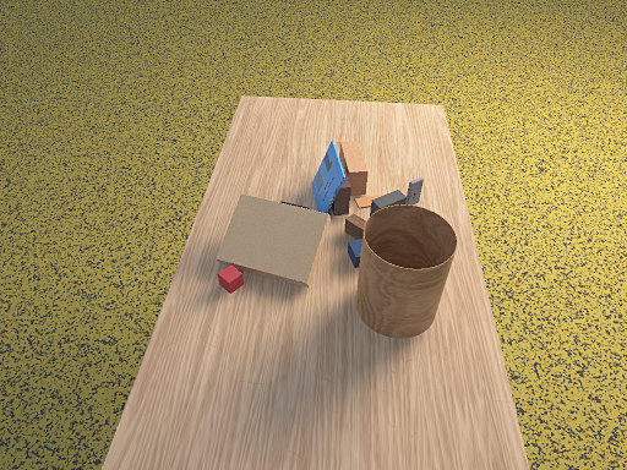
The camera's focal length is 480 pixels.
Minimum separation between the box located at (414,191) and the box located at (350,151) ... 8.7 cm
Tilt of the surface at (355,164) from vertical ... 90°
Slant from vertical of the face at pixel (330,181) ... 20°
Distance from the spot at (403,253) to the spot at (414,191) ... 20.4 cm
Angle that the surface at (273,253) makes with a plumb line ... 65°
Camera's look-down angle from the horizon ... 44°
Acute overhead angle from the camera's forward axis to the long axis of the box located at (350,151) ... 7°
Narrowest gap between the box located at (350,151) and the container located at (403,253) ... 23.0 cm
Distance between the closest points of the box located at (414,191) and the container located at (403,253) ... 19.4 cm
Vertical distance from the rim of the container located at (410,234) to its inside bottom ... 16.4 cm
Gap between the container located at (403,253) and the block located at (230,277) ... 20.0 cm
